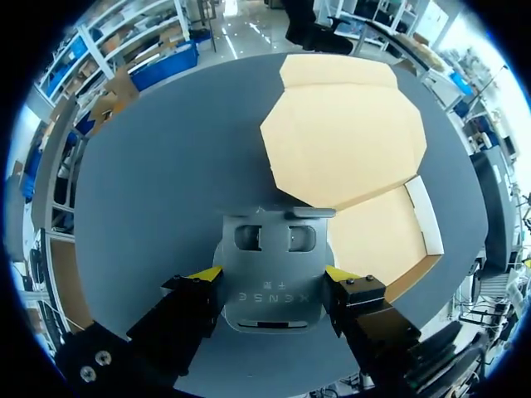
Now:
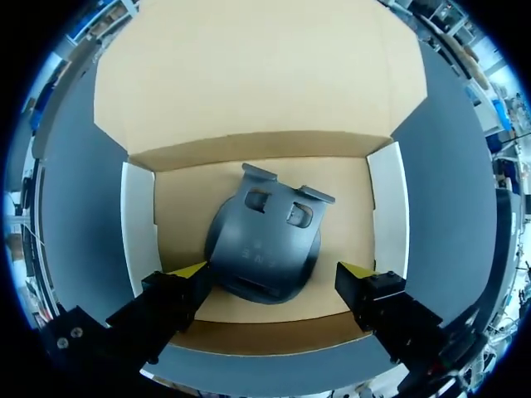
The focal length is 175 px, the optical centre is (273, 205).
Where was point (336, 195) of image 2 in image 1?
[399, 209]
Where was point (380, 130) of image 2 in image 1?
[411, 172]
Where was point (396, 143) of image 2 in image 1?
[419, 176]
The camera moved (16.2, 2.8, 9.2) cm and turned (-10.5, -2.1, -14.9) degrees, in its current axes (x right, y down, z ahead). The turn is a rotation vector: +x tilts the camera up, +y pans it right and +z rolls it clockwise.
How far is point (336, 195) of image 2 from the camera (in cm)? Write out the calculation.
In image 1: (399, 209)
Lens distortion: too large to triangulate
Depth by eye ≈ 13.7 cm
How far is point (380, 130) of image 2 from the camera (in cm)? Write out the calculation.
In image 1: (411, 172)
Lens distortion: too large to triangulate
Depth by eye ≈ 9.9 cm
